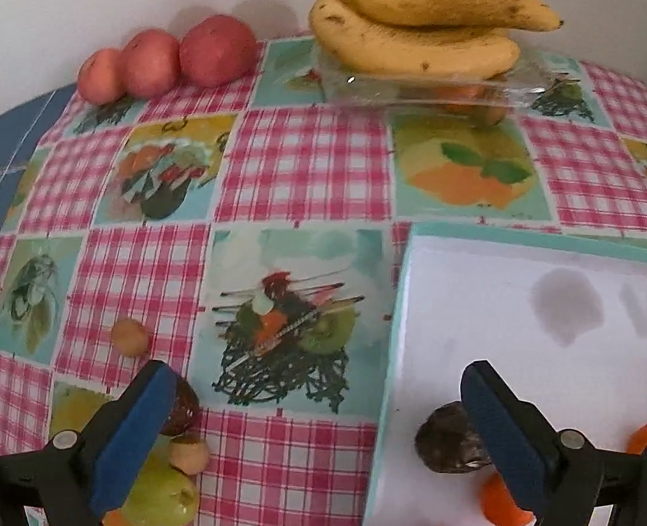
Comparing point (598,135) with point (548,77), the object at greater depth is point (598,135).
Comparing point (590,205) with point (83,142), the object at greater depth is point (83,142).
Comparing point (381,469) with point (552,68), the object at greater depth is point (552,68).
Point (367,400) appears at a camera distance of 18.9cm.
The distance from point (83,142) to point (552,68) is 51.8cm.
